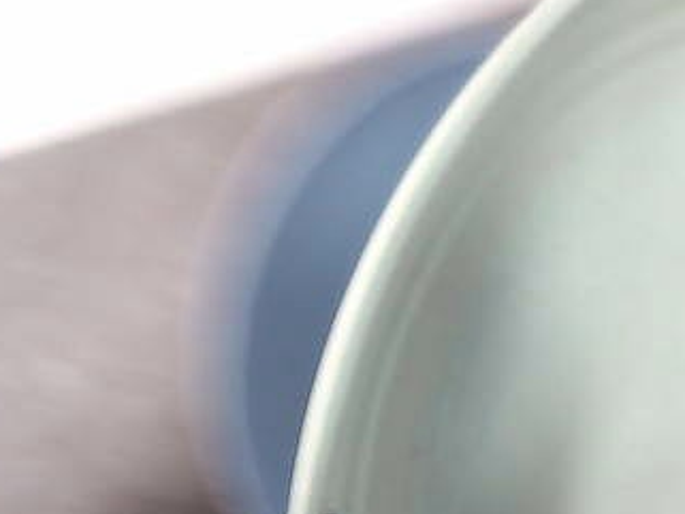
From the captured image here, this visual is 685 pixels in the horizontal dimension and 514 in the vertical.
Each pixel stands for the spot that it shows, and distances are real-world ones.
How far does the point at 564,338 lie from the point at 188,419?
15.32 inches

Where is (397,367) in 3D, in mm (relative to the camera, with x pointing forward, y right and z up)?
(138, 8, -16)

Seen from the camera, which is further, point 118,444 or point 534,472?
point 118,444

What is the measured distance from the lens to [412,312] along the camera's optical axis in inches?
5.43

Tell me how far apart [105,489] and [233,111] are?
0.249m

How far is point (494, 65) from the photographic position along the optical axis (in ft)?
0.379

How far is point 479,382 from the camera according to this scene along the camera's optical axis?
0.150m

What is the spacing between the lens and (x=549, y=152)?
0.146 m

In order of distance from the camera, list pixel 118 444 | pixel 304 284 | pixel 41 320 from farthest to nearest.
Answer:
1. pixel 41 320
2. pixel 118 444
3. pixel 304 284

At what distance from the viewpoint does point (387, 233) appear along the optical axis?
0.354 ft

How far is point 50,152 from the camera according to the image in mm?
718

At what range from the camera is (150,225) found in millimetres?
615

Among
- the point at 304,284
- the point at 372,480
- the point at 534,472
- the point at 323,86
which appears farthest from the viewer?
the point at 323,86

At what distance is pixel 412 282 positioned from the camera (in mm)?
135

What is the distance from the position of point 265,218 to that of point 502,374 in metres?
0.145

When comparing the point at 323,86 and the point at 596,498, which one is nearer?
the point at 596,498

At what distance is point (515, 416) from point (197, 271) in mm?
432

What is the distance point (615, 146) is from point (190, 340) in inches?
16.57

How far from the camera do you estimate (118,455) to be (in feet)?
1.761

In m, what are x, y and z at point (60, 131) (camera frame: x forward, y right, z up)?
(0.726, -0.212, 0.095)

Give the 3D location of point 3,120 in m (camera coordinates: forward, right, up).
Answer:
(0.742, -0.262, 0.105)

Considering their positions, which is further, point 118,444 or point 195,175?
point 195,175

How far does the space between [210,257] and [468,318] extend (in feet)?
1.427
